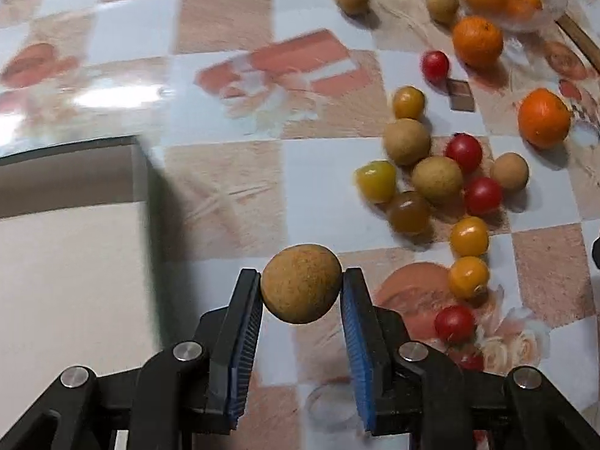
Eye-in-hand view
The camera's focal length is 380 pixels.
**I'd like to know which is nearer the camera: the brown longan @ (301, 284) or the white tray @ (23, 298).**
The brown longan is nearer the lens.

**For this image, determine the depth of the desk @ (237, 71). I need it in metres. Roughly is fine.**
I'd estimate 0.22 m.

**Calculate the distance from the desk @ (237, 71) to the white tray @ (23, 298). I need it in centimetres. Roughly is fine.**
Roughly 18 cm.

